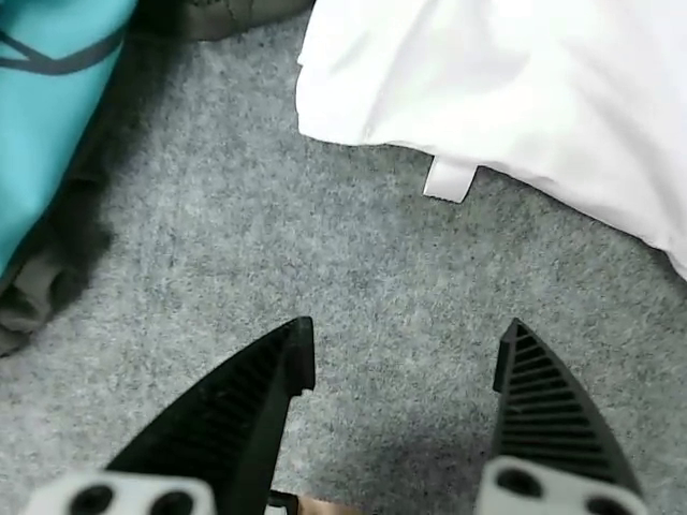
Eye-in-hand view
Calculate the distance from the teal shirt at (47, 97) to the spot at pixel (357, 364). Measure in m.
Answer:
~0.137m.
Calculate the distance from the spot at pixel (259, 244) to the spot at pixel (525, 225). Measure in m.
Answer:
~0.097m.
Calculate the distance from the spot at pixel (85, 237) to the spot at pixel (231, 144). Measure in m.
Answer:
~0.067m.
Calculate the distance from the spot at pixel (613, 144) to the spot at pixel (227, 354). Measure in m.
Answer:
~0.160m.
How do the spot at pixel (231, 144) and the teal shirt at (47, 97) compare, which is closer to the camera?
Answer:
The teal shirt at (47, 97).
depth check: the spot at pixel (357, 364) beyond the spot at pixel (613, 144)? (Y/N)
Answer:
Y.
